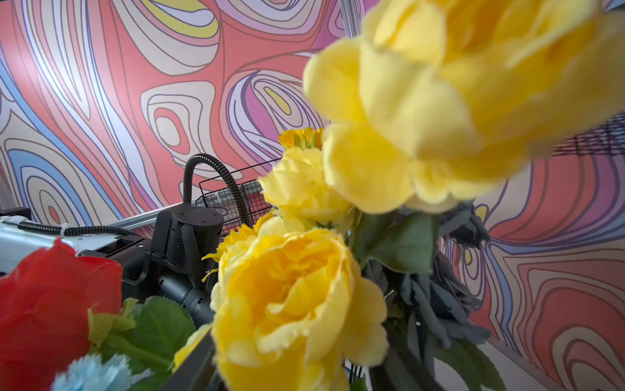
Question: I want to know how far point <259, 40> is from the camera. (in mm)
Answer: 626 millimeters.

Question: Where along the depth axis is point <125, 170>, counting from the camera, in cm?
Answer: 60.3 centimeters.

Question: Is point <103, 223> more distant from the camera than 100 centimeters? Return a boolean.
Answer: False

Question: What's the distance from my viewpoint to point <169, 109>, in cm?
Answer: 60.5 centimeters.

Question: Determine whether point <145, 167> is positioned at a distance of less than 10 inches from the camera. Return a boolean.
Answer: False

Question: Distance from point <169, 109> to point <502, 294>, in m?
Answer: 0.871 meters.

